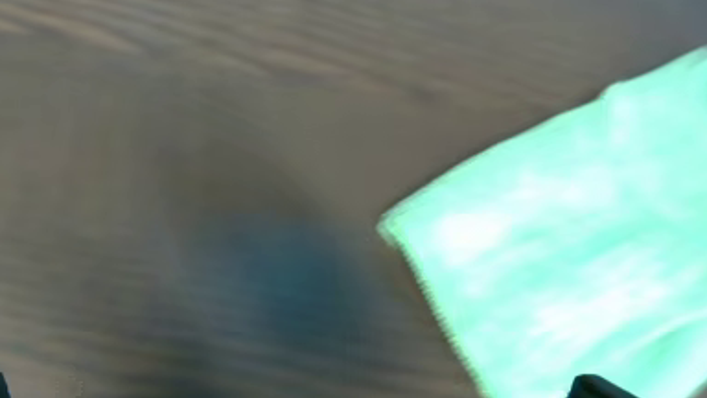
pixel (695, 212) camera depth - 38.4 cm
pixel (680, 83) depth from viewpoint - 42.0 cm
pixel (183, 222) camera range - 27.9 cm
range pixel (267, 373) to pixel (417, 345) - 7.3 cm
